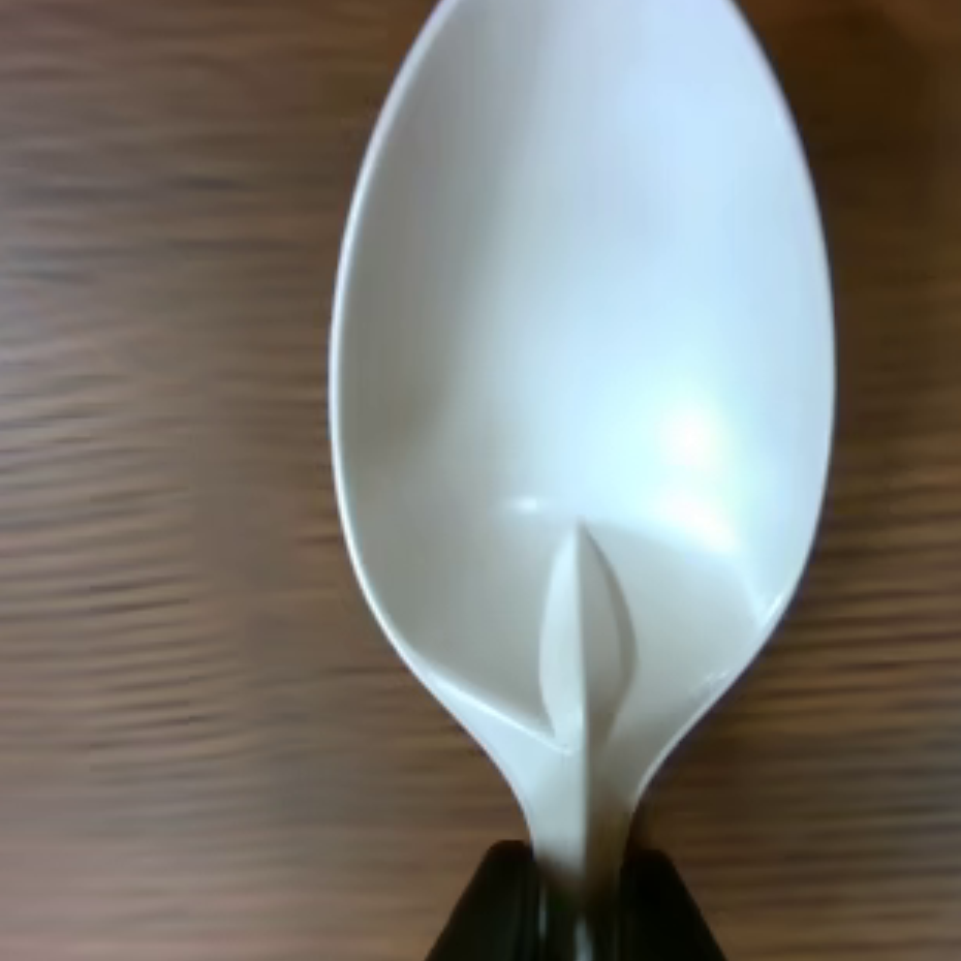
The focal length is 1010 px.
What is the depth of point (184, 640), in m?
0.10
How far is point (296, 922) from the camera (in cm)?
10.6
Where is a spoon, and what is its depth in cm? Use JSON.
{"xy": [581, 320], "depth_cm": 8.4}
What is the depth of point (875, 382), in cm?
8.7
